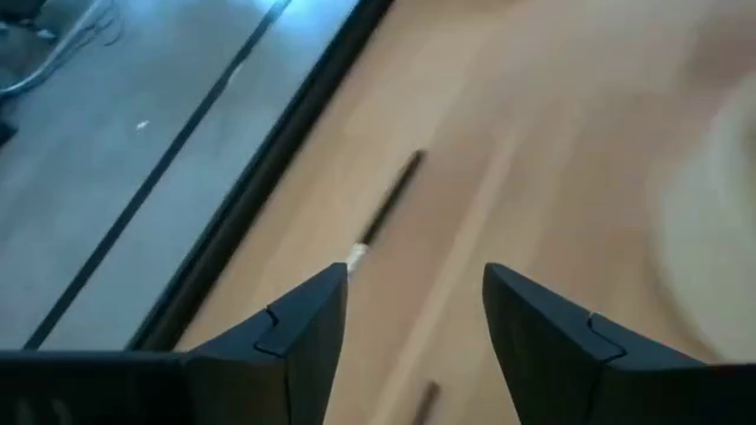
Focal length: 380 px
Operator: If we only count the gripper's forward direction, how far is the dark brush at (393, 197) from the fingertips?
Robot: Approx. 6.3 in.
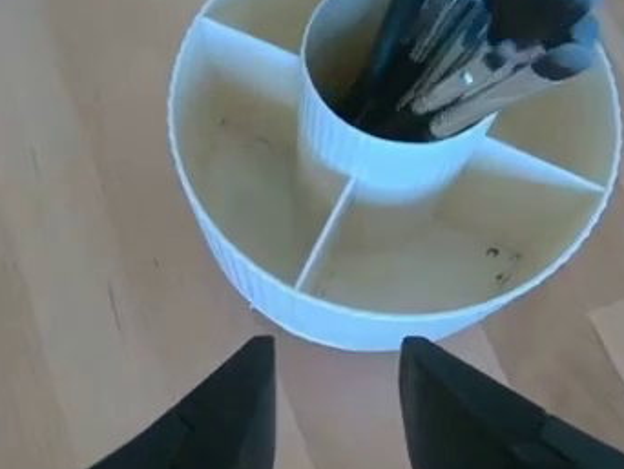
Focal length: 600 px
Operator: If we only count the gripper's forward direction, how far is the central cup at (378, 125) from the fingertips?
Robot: Approx. 4.3 in.
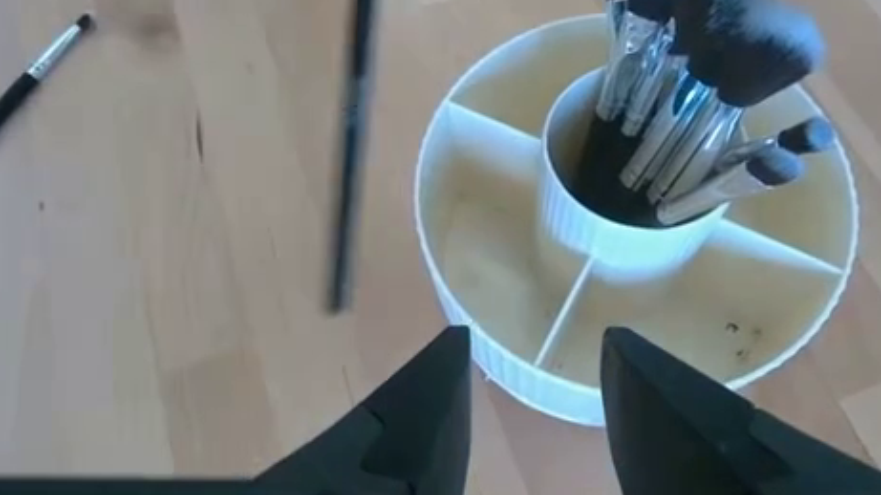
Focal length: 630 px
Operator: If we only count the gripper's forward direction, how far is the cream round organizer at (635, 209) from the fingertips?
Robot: Approx. 4.4 in.
